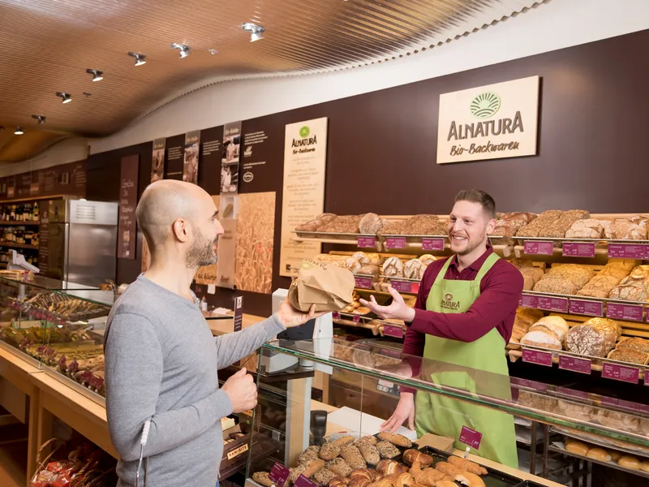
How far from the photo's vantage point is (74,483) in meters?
2.57

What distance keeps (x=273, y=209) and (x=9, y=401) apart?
2798mm

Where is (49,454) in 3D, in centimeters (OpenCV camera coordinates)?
(-141, 108, 283)

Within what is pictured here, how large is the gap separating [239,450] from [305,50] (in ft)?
11.4

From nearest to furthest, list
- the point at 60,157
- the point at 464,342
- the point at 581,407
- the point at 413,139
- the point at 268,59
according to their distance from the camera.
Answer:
the point at 581,407, the point at 464,342, the point at 413,139, the point at 268,59, the point at 60,157

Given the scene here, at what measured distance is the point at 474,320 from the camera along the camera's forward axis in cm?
217

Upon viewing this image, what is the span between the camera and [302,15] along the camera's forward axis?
3902mm

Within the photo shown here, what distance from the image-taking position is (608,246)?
2711 millimetres

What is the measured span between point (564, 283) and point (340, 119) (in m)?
2.62

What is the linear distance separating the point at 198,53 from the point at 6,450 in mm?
3602

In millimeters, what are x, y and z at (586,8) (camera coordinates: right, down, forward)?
(1554, -1391, 3279)

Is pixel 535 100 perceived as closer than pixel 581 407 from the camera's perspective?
No

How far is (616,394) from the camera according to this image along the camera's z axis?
3.01m

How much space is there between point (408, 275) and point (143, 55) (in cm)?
334

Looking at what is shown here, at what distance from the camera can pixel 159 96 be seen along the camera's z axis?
6.93 meters

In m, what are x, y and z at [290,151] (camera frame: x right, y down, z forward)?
(-0.32, -0.89, 5.34)

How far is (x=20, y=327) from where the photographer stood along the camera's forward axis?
146 inches

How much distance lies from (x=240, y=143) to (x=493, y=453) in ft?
16.6

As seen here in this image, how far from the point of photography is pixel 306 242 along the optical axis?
201 inches

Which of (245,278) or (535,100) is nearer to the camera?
(535,100)

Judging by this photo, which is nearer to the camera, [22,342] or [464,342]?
[464,342]

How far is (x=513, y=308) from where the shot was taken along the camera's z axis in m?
2.35

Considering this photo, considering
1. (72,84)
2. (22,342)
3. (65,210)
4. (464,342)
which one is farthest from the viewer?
(65,210)
